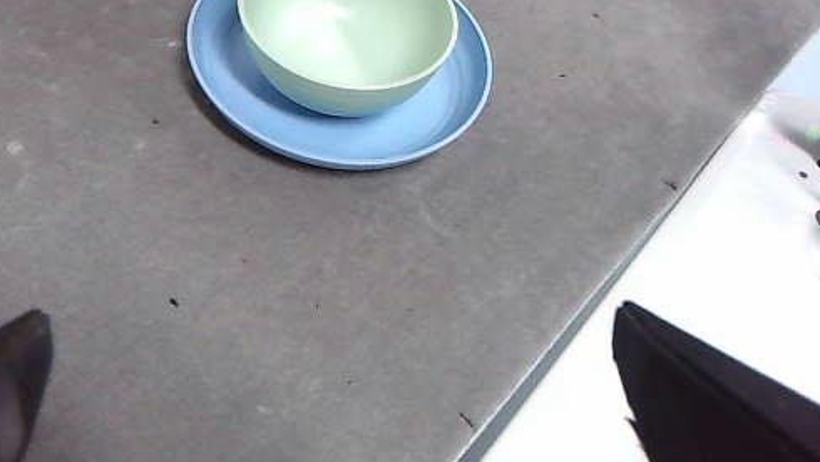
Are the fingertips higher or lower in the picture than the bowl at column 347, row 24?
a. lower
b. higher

a

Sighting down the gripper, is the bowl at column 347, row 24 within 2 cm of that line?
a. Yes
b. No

b

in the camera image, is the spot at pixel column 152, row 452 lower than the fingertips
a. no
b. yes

b

